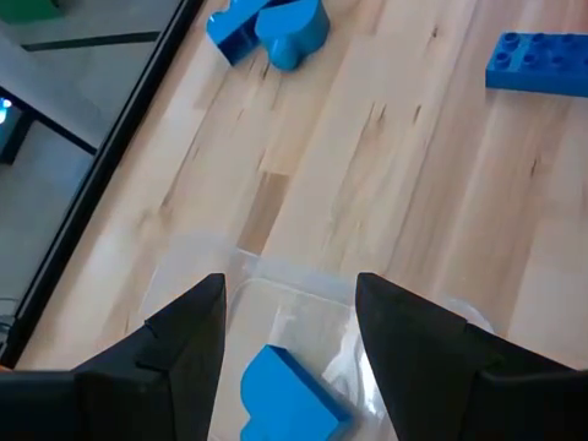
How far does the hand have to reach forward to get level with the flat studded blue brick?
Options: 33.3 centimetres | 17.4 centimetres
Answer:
17.4 centimetres
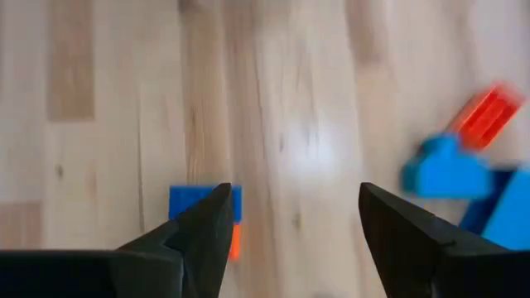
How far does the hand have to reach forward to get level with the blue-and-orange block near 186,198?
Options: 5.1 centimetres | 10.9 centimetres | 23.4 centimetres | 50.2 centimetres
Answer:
10.9 centimetres
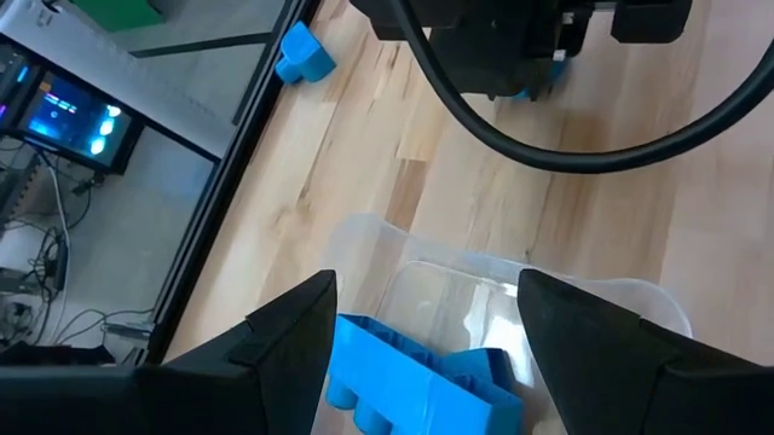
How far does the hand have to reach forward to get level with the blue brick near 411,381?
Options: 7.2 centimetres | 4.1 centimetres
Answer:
7.2 centimetres
